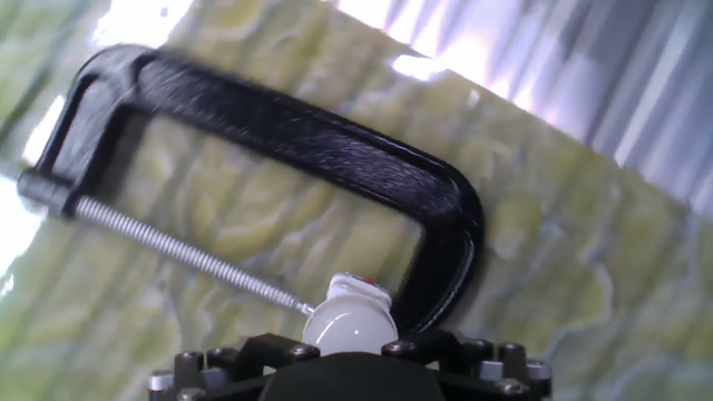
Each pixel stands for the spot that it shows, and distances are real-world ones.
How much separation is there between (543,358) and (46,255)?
1.142 feet

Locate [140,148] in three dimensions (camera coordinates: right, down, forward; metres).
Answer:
(-0.152, -0.033, 0.350)

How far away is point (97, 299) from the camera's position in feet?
1.143

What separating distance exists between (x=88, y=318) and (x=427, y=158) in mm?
256

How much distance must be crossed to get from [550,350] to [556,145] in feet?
0.459

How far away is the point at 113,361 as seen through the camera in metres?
0.347

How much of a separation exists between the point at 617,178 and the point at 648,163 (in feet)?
0.082

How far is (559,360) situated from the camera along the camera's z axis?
0.343 m

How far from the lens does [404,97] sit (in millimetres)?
348

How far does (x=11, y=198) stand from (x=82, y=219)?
53 millimetres

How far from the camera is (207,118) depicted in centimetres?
33.7

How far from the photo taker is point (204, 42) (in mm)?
351

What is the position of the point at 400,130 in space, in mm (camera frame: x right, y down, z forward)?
(28, -45, 348)

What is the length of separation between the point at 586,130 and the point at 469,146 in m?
0.081

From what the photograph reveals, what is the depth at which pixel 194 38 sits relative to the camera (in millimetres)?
351

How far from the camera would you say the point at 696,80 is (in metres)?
0.349

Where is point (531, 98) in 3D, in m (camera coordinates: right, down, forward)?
(0.119, -0.067, 0.350)

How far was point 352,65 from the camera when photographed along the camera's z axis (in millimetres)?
349
